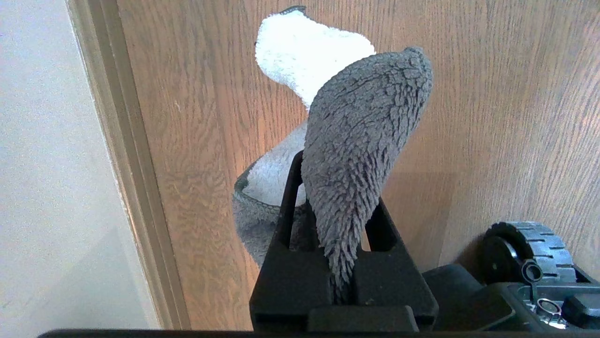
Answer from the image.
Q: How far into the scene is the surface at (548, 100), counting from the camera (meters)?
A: 0.438
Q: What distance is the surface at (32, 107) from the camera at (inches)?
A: 11.5
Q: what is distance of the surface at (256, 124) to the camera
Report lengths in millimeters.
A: 462
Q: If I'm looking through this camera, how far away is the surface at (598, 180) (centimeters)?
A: 48.7
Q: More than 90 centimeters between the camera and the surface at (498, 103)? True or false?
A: False.
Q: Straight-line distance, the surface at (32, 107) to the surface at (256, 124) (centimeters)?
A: 25.7
